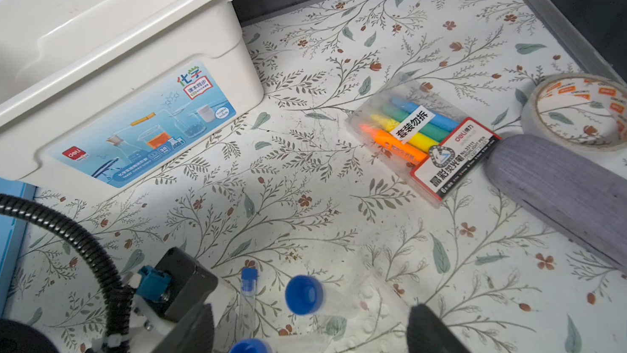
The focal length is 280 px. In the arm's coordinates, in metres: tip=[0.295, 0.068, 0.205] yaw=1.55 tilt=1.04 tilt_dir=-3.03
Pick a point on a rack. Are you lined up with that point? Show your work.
Rack: pixel (363, 332)
Going straight down, the gripper lands at: (356, 337)
Gap right in the image ≈ 0.006 m
Gap up in the image ≈ 0.003 m
Image right, in the arm's axes = (cos(yaw), sin(yaw)) = (cos(1.55), sin(1.55)) = (0.021, 1.000)
Image up, in the arm's axes = (-sin(yaw), cos(yaw)) = (-1.000, 0.021)
Move = gap right × image right + gap up × image up = 0.006 × (0.021, 1.000) + 0.003 × (-1.000, 0.021) = (-0.003, 0.006) m
Target = tip + move = (0.295, 0.068) + (-0.003, 0.006) = (0.292, 0.074) m
Length of the move = √((-0.003)² + 0.006²) = 0.007 m
Lined up (within 0.02 m)? 0.007 < 0.02, so yes
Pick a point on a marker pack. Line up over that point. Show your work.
Marker pack: pixel (420, 135)
Going straight down, the gripper lands at: (356, 337)
Gap right in the image ≈ 0.088 m
Gap up in the image ≈ 0.176 m
Image right, in the arm's axes = (cos(yaw), sin(yaw)) = (cos(1.55), sin(1.55)) = (0.021, 1.000)
Image up, in the arm's axes = (-sin(yaw), cos(yaw)) = (-1.000, 0.021)
Move = gap right × image right + gap up × image up = 0.088 × (0.021, 1.000) + 0.176 × (-1.000, 0.021) = (-0.174, 0.092) m
Target = tip + move = (0.295, 0.068) + (-0.174, 0.092) = (0.121, 0.160) m
Length of the move = √((-0.174)² + 0.092²) = 0.197 m
Lined up already (within 0.02 m)? 0.197 ≥ 0.02, so no
